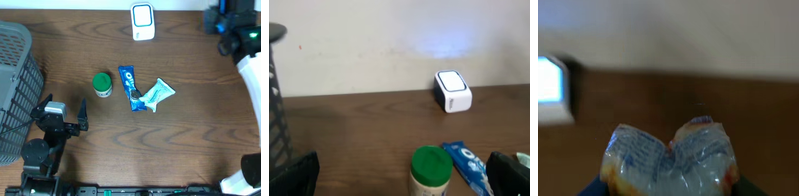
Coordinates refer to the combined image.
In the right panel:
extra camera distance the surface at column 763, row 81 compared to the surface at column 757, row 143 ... 4 in
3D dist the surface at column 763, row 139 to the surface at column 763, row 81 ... 7 in
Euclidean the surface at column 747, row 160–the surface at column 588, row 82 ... 17 in
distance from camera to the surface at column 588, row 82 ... 17 in
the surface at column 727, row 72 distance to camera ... 21 in
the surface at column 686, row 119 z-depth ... 18 in
